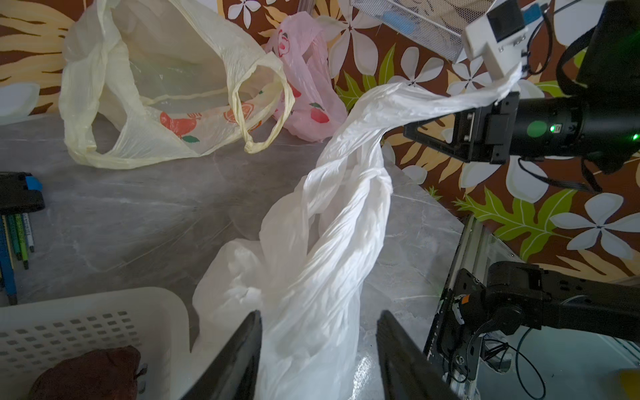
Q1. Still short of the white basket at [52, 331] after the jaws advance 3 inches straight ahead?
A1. no

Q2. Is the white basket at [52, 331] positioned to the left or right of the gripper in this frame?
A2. With respect to the fingers, the white basket at [52, 331] is located on the left.

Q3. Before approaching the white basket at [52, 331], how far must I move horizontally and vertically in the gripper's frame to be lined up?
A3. Aligning the claw with the white basket at [52, 331] in the tool frame takes 8.7 inches to the left and 3.5 inches down.

